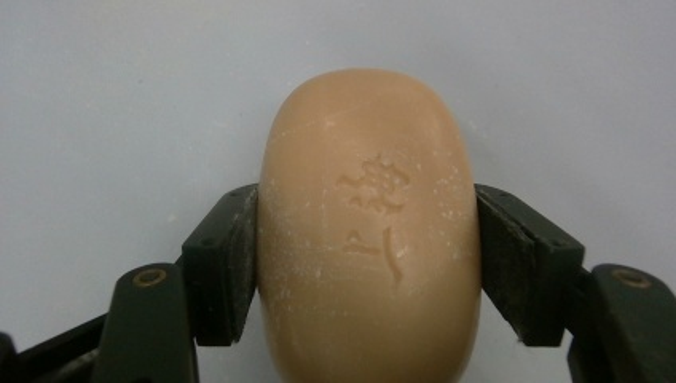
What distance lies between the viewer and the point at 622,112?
0.466ft

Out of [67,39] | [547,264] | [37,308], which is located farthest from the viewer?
[67,39]

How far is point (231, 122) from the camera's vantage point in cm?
13.5

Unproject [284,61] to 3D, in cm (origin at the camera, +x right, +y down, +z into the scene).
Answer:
(-2.2, -5.3, 14.1)

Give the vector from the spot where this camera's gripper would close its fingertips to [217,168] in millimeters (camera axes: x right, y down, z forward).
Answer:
(-54, -15, 18)

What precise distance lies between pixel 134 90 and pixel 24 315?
0.290 feet

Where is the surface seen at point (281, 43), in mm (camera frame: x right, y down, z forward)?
(-23, -61, 143)

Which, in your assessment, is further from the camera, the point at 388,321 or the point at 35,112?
the point at 35,112

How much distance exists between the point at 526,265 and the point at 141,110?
140 mm

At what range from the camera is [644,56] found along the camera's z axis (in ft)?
0.49

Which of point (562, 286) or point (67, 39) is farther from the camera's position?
point (67, 39)

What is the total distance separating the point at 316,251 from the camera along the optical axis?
0.08m

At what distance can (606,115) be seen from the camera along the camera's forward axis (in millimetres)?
141

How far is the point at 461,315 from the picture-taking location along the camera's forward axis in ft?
0.26

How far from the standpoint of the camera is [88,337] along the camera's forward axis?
0.06 m

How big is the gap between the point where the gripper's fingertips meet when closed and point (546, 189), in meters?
0.07

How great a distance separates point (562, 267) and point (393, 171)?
0.04m

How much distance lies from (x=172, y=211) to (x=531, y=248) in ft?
0.38

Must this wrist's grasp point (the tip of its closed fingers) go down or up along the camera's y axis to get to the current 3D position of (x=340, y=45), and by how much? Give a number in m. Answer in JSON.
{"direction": "up", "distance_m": 0.067}

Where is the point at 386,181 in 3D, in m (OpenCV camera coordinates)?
(0.011, -0.002, 0.080)

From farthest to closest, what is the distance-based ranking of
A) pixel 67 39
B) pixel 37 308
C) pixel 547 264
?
pixel 67 39, pixel 37 308, pixel 547 264

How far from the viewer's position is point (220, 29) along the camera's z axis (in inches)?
5.64

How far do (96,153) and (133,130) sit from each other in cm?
1.6

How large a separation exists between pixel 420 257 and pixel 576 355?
34 mm

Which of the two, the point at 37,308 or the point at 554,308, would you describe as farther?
the point at 37,308

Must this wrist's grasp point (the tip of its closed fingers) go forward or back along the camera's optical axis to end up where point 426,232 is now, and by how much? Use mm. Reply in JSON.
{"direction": "back", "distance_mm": 34}

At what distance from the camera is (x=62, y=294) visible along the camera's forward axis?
0.391 feet
